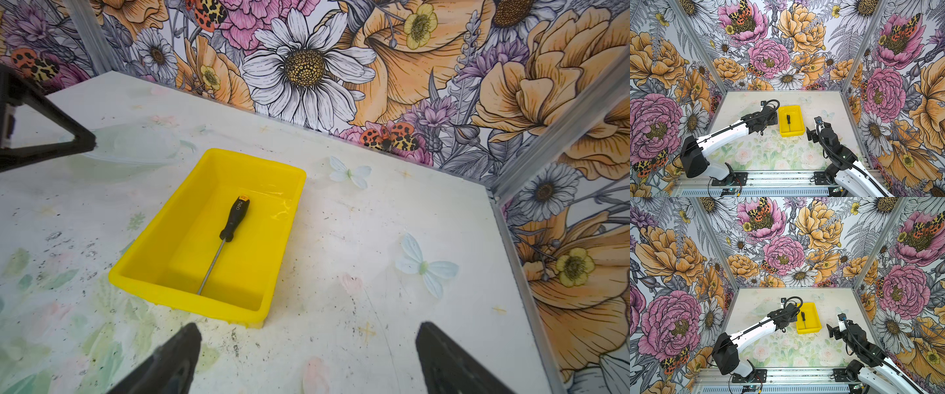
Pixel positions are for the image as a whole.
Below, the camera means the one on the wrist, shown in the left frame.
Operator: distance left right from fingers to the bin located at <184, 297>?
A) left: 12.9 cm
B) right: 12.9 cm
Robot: A)
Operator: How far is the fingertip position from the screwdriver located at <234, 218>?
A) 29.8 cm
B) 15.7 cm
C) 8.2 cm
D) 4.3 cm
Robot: A)
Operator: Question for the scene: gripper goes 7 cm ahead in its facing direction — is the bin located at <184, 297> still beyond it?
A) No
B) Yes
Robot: B)
